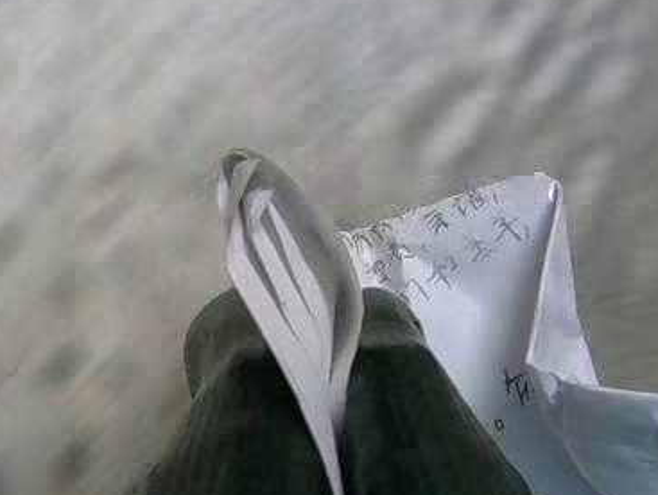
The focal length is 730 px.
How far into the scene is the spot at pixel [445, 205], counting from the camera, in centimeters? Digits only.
12.7

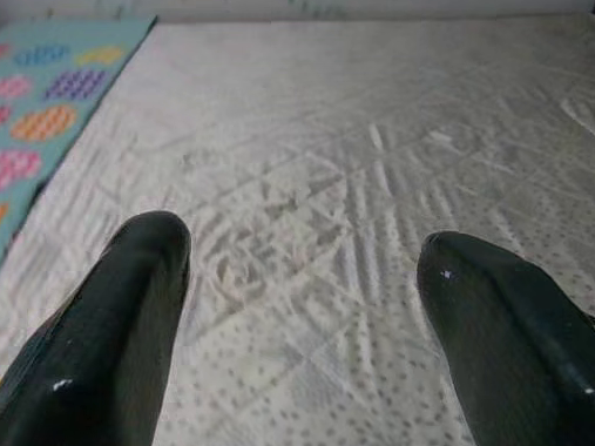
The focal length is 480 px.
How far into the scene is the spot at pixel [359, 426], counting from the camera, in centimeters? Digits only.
45.1

